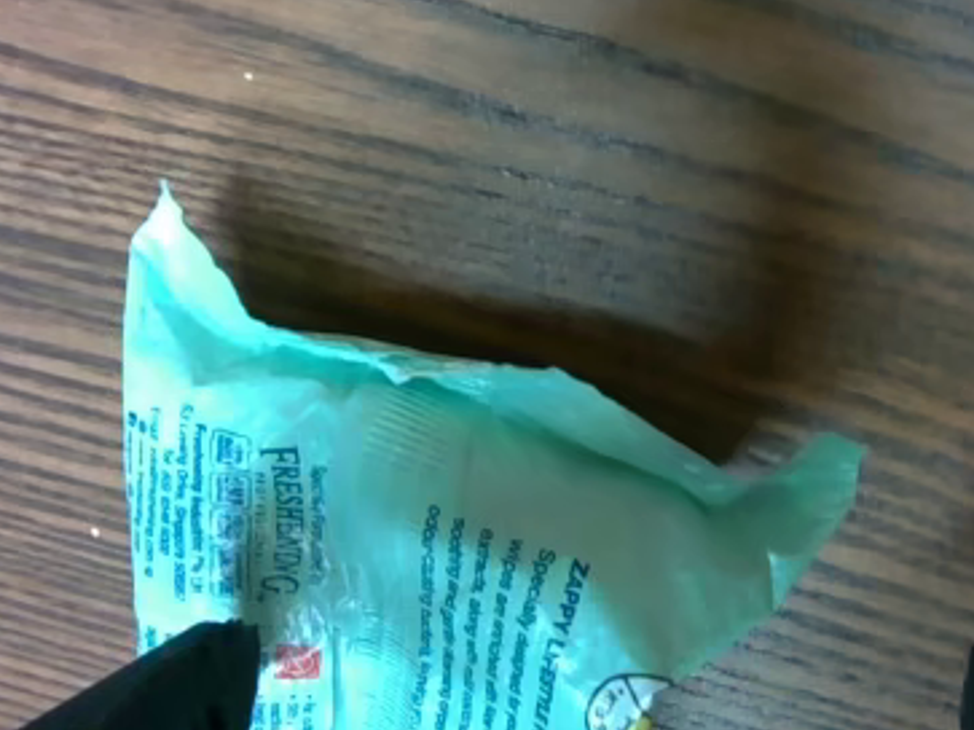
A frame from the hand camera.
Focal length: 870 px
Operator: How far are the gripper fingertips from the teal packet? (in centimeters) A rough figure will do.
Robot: roughly 2 cm
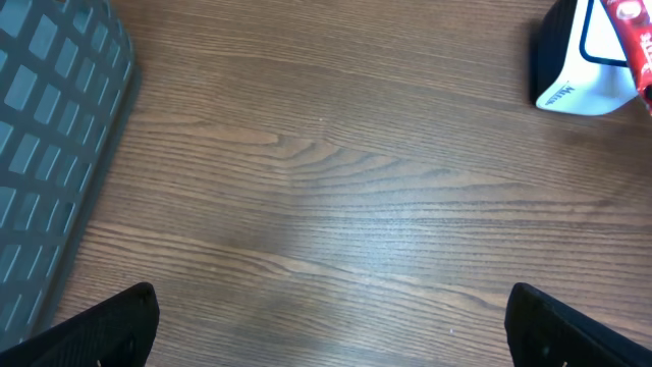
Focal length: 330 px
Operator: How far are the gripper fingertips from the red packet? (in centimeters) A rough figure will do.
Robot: roughly 38 cm
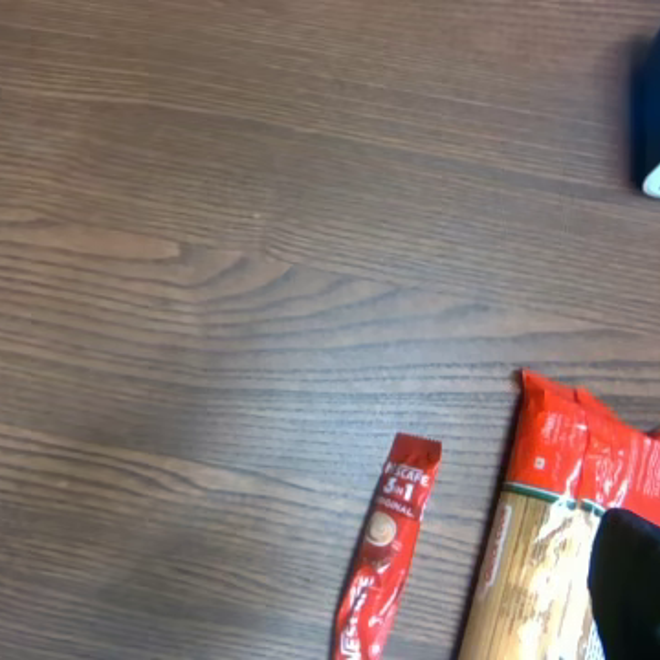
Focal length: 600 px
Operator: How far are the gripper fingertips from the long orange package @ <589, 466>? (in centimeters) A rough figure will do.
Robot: roughly 27 cm
